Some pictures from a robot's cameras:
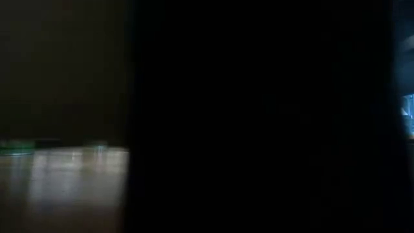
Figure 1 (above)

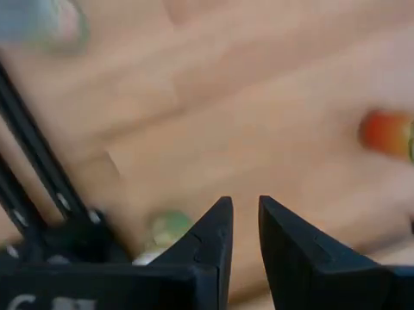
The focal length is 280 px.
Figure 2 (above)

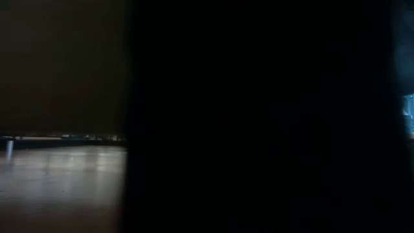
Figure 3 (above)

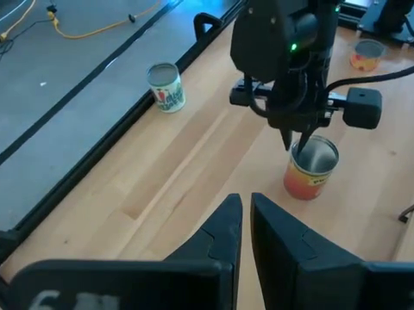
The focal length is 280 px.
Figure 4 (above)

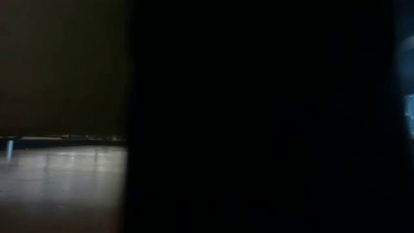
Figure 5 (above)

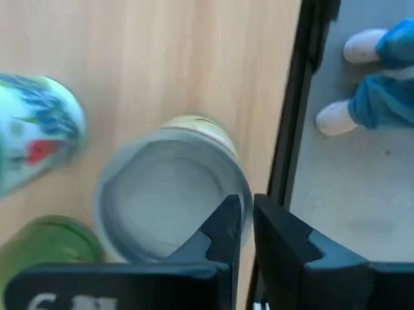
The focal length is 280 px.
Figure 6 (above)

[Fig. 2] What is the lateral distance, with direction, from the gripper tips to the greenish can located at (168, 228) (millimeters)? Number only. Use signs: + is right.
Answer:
-72
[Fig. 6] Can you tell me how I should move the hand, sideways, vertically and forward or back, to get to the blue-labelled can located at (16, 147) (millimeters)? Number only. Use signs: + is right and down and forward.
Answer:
(-94, -20, 13)
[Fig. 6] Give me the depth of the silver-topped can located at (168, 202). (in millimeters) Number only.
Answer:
123
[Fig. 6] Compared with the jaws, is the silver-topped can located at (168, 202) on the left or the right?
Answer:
left
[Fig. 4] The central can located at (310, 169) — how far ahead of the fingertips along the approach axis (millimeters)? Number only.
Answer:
273
